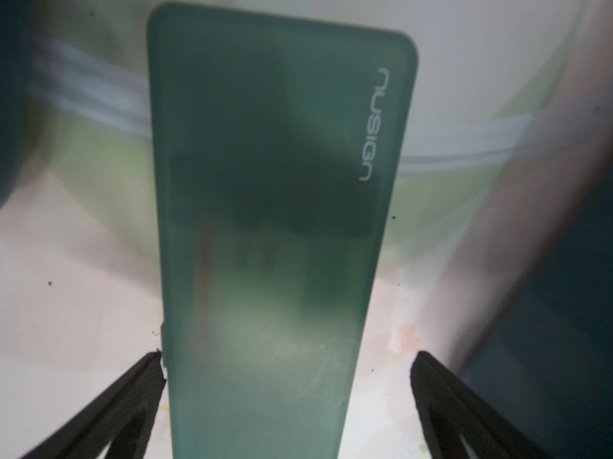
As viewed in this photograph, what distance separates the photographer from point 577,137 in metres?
0.106

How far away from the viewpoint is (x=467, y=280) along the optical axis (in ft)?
0.401

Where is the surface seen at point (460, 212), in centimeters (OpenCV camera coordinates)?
(6.3, -0.7, 11.1)

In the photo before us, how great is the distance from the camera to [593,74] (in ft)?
0.326

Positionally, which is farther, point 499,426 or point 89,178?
point 89,178

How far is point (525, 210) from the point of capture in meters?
0.114

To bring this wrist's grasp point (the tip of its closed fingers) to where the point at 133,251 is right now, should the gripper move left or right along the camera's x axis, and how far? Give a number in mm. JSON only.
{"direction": "left", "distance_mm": 64}

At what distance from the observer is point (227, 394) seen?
0.100 metres

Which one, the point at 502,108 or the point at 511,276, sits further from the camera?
the point at 511,276

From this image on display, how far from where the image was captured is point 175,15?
6.1cm

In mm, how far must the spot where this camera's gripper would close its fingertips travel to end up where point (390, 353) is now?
60

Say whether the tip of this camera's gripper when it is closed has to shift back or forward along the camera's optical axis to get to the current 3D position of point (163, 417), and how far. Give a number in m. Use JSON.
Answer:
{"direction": "forward", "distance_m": 0.032}

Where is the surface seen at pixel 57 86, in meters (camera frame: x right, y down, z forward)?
(-0.084, -0.045, 0.080)

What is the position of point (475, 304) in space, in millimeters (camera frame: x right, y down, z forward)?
(78, 33, 127)

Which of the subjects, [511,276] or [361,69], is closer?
[361,69]

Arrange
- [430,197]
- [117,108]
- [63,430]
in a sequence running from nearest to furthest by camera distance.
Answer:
1. [63,430]
2. [117,108]
3. [430,197]

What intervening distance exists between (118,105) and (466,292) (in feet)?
0.521

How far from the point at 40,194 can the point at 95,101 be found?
40mm

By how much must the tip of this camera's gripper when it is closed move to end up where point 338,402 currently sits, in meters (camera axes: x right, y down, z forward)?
(0.019, 0.019, 0.012)

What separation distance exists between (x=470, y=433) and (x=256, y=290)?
7.0 centimetres

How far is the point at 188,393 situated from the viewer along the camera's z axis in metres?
0.098

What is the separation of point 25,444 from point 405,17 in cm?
24.9

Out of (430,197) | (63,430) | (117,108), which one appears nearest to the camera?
(63,430)

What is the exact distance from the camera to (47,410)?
0.396 feet

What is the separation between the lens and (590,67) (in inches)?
3.88

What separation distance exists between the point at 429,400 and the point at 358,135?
8.8 centimetres

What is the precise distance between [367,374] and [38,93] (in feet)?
0.568
